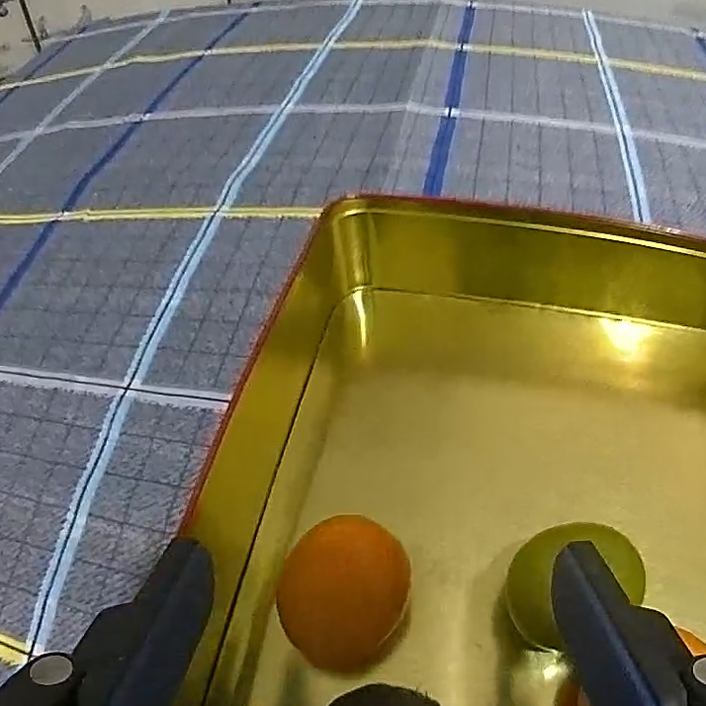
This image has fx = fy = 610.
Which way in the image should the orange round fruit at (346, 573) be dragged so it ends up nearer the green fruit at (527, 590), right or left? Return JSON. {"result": "right"}
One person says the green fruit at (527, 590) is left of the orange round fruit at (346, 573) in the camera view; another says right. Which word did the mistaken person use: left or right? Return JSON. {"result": "left"}
